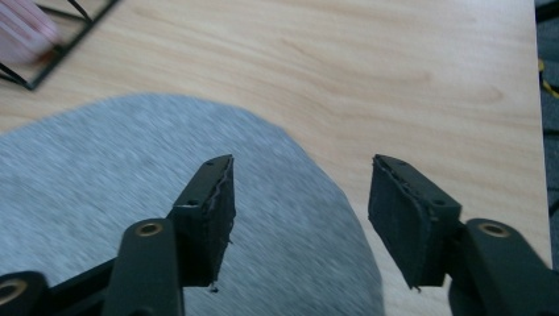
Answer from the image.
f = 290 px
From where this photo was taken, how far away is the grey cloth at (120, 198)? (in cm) Depth: 14.7 cm.
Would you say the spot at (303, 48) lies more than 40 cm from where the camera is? no
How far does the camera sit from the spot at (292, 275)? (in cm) 12.8 cm, roughly.
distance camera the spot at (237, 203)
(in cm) Roughly 14.3 cm.
